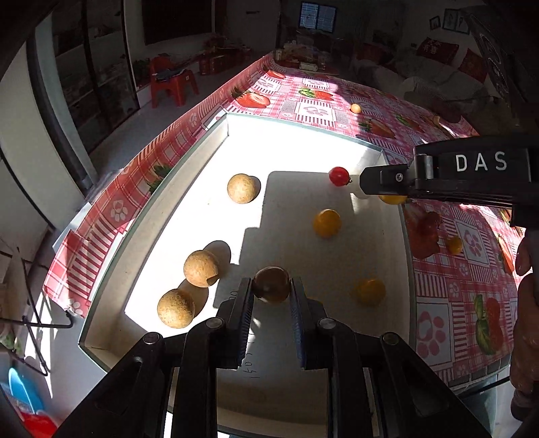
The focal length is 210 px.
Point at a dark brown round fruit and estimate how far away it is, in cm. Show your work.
Position in the image: (271, 283)
Edge pixels: (252, 285), (290, 285)
Size in the image = 290 - 252 = 38 px
Physical size ≈ 2.1 cm
Distance = focal length × physical size / size in the image = 210 × 2.1 / 38 = 11.6 cm
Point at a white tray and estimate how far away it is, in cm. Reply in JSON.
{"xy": [216, 145], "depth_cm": 23.1}
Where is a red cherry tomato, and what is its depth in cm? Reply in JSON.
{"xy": [339, 175], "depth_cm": 20.0}
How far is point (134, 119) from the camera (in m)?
1.40
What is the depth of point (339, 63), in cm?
292.6
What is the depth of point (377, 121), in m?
0.35
